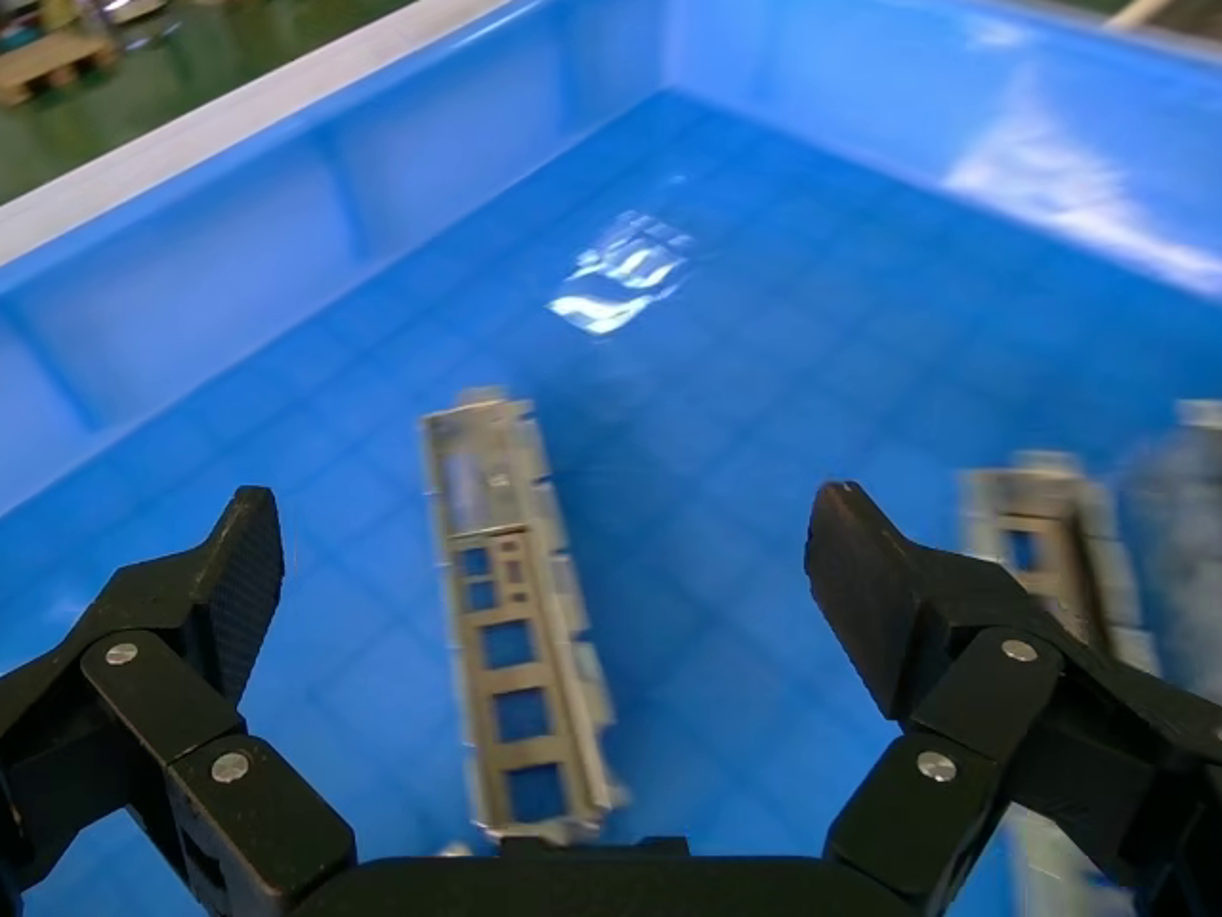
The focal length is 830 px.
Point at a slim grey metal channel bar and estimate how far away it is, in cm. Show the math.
Pixel: (535, 698)
Edges: (451, 626), (583, 607)
Size in the image = √((583 − 451)² + (626 − 607)²) = 133 px
Physical size ≈ 3.8 cm
Depth = focal length × physical size / size in the image = 830 × 3.8 / 133 = 23.7 cm
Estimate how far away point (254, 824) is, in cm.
7.8
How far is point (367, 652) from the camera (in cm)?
25.3
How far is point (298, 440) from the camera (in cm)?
30.8
